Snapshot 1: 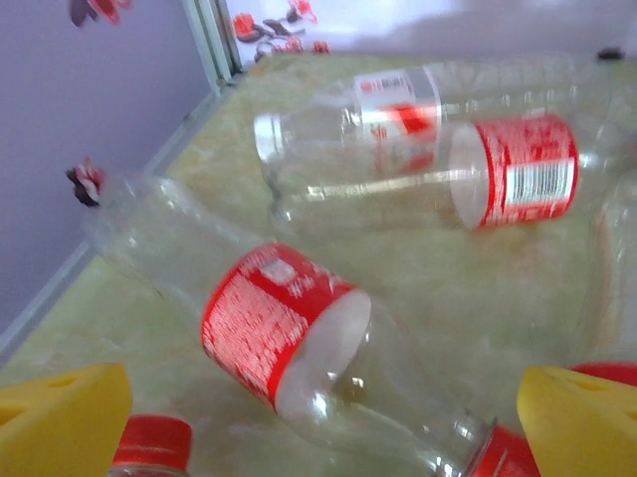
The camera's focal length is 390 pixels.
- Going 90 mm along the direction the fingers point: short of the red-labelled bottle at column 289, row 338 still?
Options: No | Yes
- No
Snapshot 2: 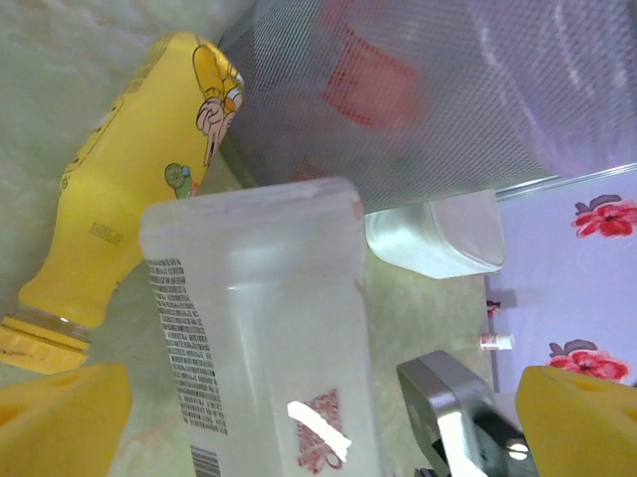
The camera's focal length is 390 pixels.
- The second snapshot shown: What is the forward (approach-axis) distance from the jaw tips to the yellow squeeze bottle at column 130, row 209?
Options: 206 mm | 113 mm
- 113 mm
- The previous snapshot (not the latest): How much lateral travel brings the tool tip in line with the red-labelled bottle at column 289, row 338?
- 12 mm to the left
